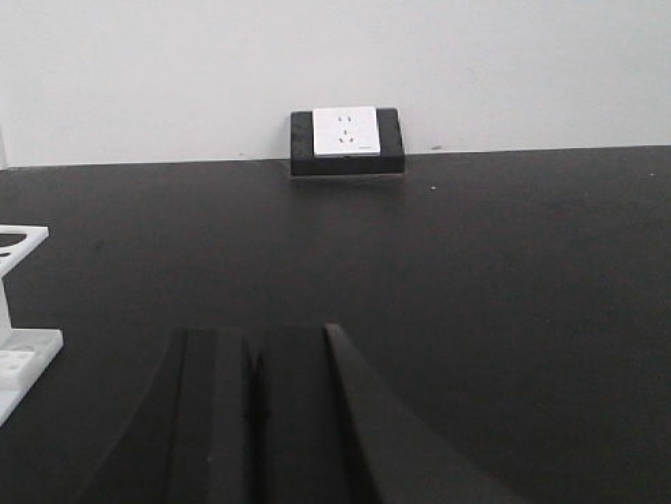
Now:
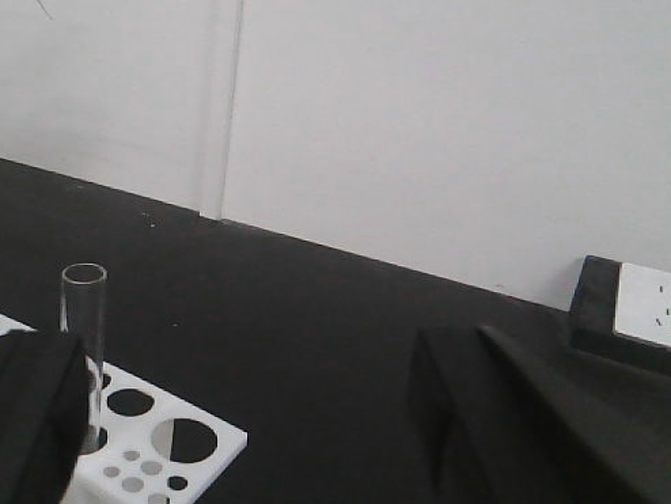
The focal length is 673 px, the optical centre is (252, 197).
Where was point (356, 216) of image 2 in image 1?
[121, 132]
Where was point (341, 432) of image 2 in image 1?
[133, 258]
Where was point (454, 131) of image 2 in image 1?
[174, 43]
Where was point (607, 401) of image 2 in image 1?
[316, 197]
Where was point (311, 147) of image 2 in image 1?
[68, 84]
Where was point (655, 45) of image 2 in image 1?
out of view
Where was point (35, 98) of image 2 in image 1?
out of view
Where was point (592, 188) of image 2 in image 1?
[281, 61]
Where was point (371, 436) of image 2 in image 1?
[155, 254]
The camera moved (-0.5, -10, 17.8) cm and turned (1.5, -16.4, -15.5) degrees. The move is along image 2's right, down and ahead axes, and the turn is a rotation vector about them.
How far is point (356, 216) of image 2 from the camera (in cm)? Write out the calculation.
Same point in image 1: (121, 132)
Lens distortion: small
With the camera's turn undone = (121, 132) rotated by (-1.5, 16.4, 15.5) degrees = (333, 144)
Parallax in y = 144 - 216 = -72 px
Pixels from centre = 144 - 197 = -53 px
Depth = (focal length × move down - pixels from centre × move ahead) / parallax = (673 × (-10) - (-53) × 17.8) / (-72) = (-6730 - (-943.4)) / (-72) = -5786.6 / (-72) = 80.4 cm
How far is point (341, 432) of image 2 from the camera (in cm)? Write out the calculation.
Same point in image 1: (133, 258)
Lens distortion: small
With the camera's turn undone = (133, 258) rotated by (-1.5, 16.4, 15.5) degrees = (311, 267)
Parallax in y = 267 - 432 = -165 px
Pixels from centre = 267 - 197 = 70 px
Depth = (focal length × move down - pixels from centre × move ahead) / parallax = (673 × (-10) - 70 × 17.8) / (-165) = (-6730 - 1246) / (-165) = -7976 / (-165) = 48.3 cm
